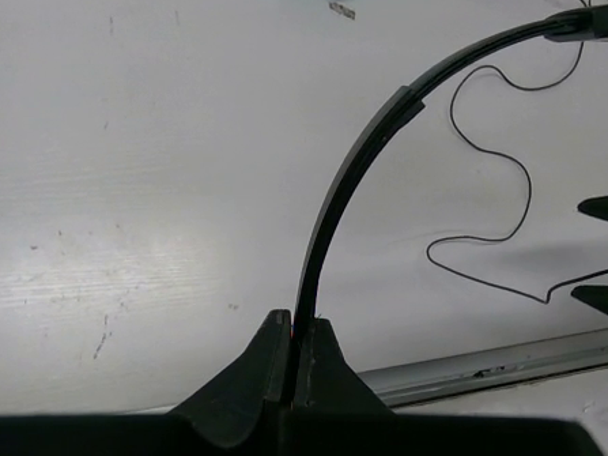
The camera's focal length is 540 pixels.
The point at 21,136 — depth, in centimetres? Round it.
51 centimetres, roughly.

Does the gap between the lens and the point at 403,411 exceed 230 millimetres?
Yes.

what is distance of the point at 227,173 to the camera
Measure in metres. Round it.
I'd say 0.54 metres.

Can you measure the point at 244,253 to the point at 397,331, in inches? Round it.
roughly 7 inches

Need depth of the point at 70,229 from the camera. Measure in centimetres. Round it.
50 centimetres, roughly.

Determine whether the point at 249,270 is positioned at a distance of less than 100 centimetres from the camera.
Yes.

